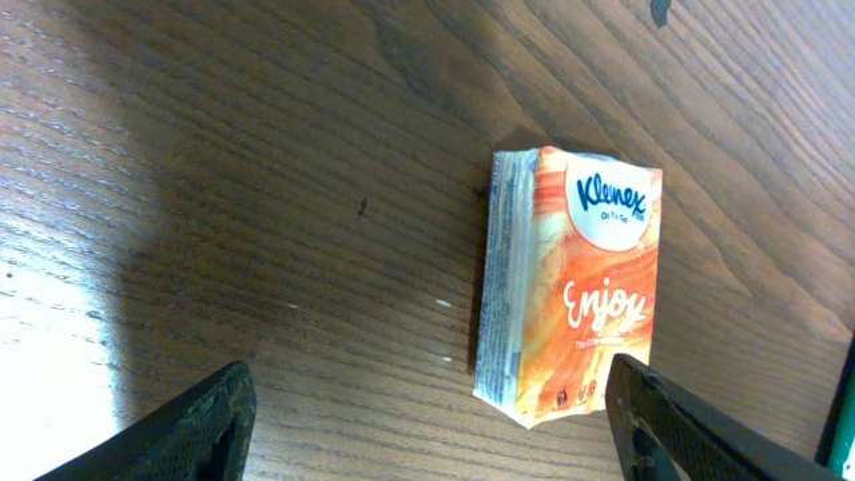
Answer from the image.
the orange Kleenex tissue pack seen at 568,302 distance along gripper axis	0.026 m
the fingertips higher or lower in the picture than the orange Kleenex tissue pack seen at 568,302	lower
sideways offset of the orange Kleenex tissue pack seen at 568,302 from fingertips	0.038 m to the right
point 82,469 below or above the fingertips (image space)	below
